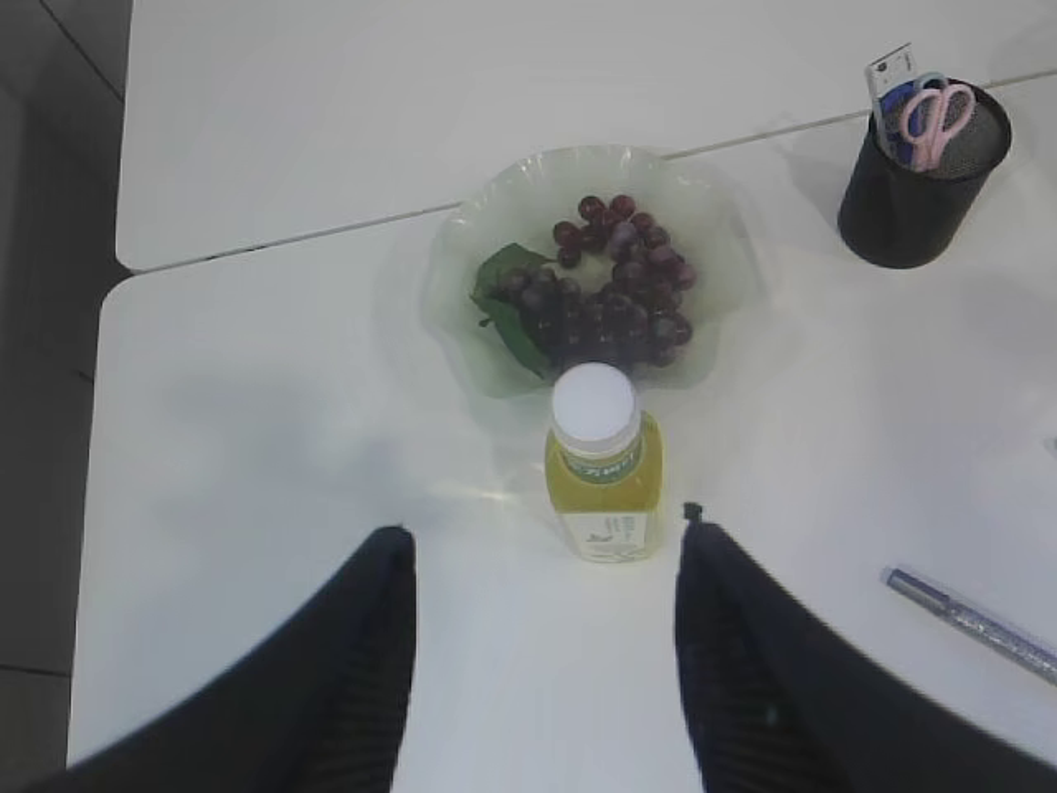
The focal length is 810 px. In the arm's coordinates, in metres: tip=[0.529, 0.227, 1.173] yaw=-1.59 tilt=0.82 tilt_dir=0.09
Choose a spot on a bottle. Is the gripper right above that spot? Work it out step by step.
Bottle: pixel (603, 466)
Where the gripper would land: (617, 718)
Offset right in the picture ~ 0.002 m
Offset up in the picture ~ 0.100 m
Picture right, in the arm's axes = (cos(yaw), sin(yaw)) = (cos(-1.59), sin(-1.59)) = (-0.019, -1.000)
Picture up, in the arm's axes = (-sin(yaw), cos(yaw)) = (1.000, -0.019)
Move = offset right * picture right + offset up * picture up = 0.002 * (-0.019, -1.000) + 0.100 * (1.000, -0.019) = (0.100, -0.004) m
New position = tip + move = (0.529, 0.227) + (0.100, -0.004) = (0.629, 0.223) m
Length of the move = sqrt(0.100**2 + (-0.004)**2) = 0.100 m
Lined up (within 0.02 m)? 0.100 >= 0.02, so no
